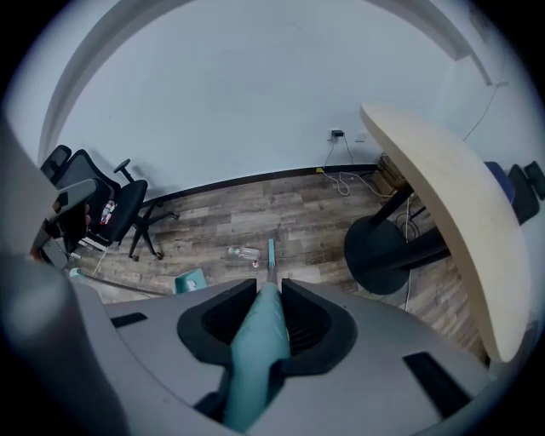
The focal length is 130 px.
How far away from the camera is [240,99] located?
57.0 cm

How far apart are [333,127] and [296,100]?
13.12 inches

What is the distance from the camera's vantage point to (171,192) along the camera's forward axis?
1128mm

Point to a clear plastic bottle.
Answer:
(243,252)

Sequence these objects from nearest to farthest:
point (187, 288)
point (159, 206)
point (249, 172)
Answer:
point (187, 288)
point (249, 172)
point (159, 206)

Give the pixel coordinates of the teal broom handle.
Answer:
(260,341)

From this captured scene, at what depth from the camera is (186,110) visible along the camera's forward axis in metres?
0.554

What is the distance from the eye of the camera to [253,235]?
0.901 metres

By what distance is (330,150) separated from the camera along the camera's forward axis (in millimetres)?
919

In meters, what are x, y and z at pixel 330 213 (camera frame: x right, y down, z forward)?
(0.453, -0.025, 0.922)

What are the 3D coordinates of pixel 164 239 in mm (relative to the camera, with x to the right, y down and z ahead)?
(-969, 211, 960)

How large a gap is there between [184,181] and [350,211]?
146.5 centimetres

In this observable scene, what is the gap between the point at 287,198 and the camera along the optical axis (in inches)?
40.42

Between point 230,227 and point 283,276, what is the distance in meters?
0.521

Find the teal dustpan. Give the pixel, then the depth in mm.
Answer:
(189, 281), 758 mm

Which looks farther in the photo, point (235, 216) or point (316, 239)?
point (235, 216)

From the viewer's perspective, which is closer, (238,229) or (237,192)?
(238,229)

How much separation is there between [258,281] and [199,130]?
1.049 metres

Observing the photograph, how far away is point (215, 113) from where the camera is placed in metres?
0.618

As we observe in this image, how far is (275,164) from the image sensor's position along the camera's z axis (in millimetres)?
1018
